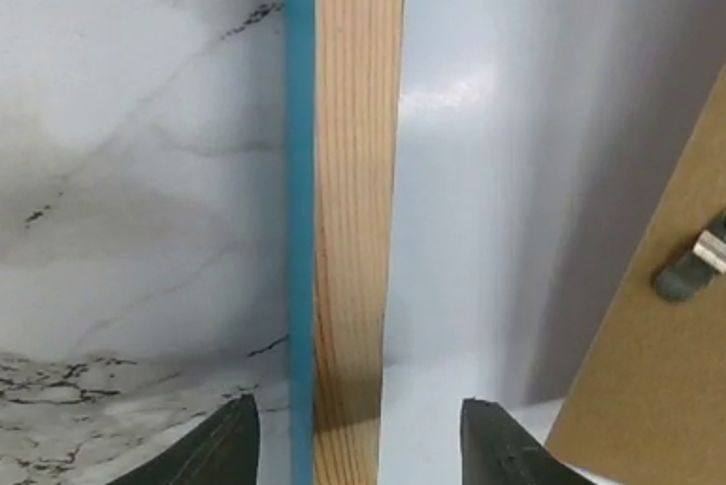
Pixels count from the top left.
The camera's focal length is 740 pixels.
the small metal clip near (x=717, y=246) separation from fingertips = 7.6 cm.
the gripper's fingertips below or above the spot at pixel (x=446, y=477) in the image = Above.
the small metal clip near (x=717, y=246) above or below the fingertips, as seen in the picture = Above.
